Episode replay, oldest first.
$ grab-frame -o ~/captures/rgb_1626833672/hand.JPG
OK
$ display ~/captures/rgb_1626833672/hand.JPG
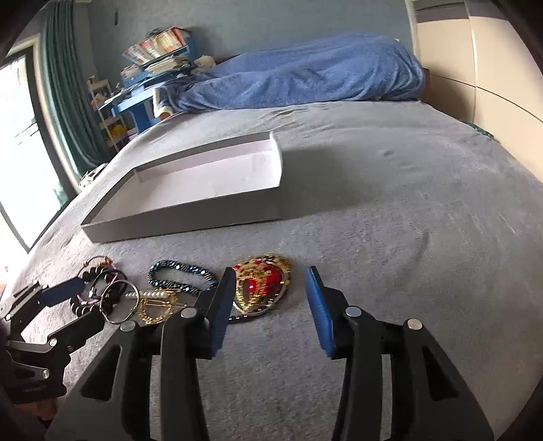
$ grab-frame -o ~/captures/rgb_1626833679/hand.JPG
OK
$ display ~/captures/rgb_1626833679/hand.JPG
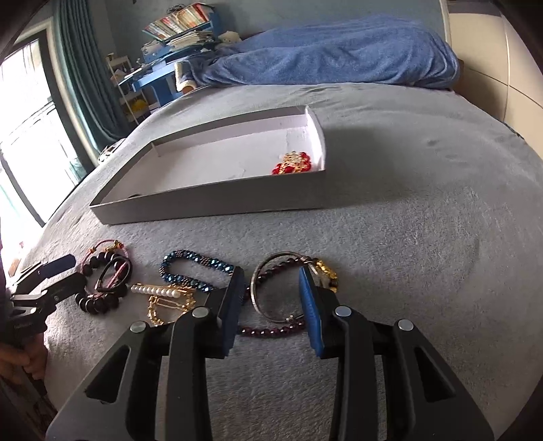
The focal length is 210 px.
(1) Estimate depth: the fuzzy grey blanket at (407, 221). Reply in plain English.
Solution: It's about 14.3 cm away.
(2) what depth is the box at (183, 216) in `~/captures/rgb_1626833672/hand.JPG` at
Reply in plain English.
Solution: Around 20.1 cm.
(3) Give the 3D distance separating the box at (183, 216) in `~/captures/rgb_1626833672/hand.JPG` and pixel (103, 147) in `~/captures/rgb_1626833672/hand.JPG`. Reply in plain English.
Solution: Around 221.5 cm.
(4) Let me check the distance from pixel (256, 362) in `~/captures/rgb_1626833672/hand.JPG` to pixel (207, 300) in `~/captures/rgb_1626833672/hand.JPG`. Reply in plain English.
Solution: It comes to 5.8 cm.
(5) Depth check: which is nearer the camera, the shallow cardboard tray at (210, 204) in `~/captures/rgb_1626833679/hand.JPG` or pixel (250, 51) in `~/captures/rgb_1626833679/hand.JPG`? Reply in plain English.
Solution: The shallow cardboard tray at (210, 204) in `~/captures/rgb_1626833679/hand.JPG` is nearer.
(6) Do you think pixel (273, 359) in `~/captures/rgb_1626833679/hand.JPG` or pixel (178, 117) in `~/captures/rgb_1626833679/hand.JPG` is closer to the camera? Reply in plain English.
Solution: Should be pixel (273, 359) in `~/captures/rgb_1626833679/hand.JPG`.
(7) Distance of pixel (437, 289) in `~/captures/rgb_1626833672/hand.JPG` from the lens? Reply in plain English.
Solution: The depth is 11.3 cm.
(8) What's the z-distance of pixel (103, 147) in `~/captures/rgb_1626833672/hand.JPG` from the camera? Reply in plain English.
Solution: Roughly 152.3 cm.
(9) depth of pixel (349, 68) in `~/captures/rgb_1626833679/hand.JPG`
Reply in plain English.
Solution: 64.0 cm or so.
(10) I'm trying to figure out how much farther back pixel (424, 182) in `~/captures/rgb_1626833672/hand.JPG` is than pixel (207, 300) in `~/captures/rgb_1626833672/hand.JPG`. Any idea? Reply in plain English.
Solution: Depth difference is 12.9 cm.
